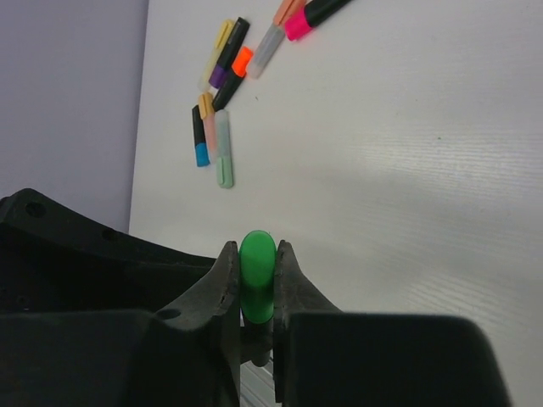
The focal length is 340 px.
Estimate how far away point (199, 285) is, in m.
0.10
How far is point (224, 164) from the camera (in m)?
0.49
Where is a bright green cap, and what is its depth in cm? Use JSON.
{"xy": [257, 249], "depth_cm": 12.4}
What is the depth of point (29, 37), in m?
0.63
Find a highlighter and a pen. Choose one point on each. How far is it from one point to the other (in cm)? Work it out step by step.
Highlighter: pixel (226, 25), depth ≈ 47.5 cm
Pen: pixel (300, 19), depth ≈ 37.1 cm
Gap across the image ≈ 10.8 cm
Depth gap = 47.5 - 37.1 = 10.4 cm
Distance = √(gap across the image² + depth gap²) = √(10.8² + 10.4²) = 15.0 cm
